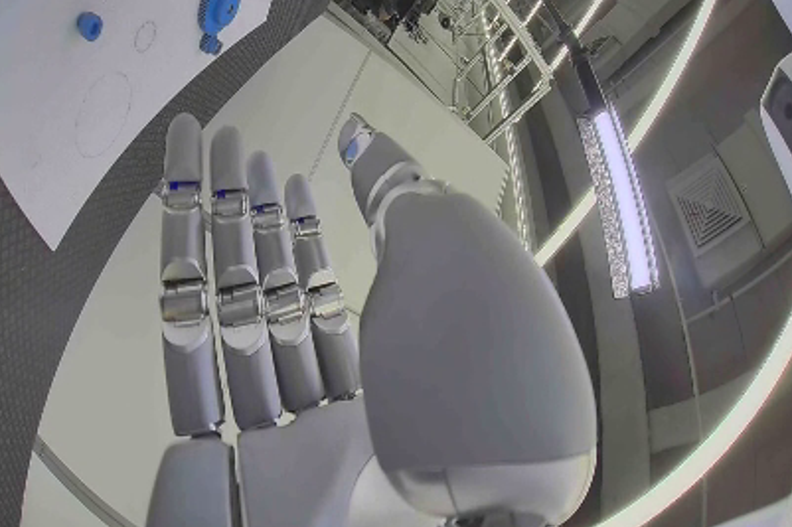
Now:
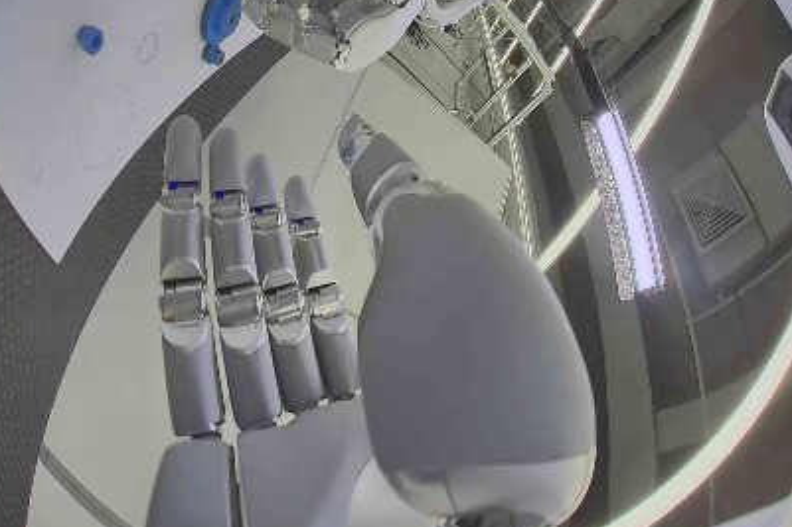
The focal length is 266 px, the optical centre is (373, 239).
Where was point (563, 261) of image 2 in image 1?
[559, 259]
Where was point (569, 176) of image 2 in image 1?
[566, 174]
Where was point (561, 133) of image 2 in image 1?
[559, 131]
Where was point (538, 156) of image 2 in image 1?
[535, 154]
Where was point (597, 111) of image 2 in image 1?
[594, 109]
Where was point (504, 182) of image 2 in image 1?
[501, 180]
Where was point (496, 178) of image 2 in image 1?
[494, 175]
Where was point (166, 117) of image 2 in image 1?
[164, 107]
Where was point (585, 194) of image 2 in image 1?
[581, 193]
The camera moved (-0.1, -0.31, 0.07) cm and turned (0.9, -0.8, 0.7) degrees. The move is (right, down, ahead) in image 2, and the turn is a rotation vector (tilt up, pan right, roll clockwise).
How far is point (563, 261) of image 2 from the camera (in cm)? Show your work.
In image 1: (559, 259)
Lens distortion: too large to triangulate
Depth by eye ≈ 186.3 cm
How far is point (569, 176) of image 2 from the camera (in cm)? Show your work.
In image 1: (566, 174)
Lens distortion: too large to triangulate
Depth by eye ≈ 196.2 cm
